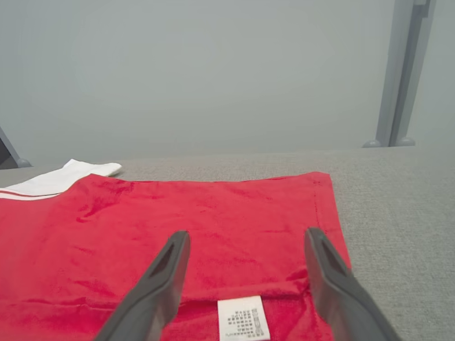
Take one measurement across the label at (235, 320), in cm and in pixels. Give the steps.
Real size ≈ 2.7 cm
Edge pixels: (218, 323), (265, 317)
Apparent size = √((265 - 218)² + (323 - 317)²) = 47 px
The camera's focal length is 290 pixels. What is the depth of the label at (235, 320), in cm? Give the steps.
Depth = focal length · real size / apparent size = 290 · 2.7 / 47 = 16.7 cm
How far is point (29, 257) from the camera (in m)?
0.249
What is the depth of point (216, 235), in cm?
24.0
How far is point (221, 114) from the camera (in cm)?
65.3
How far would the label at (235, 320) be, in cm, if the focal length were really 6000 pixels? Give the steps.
Depth = focal length · real size / apparent size = 6000 · 2.7 / 47 = 344.7 cm
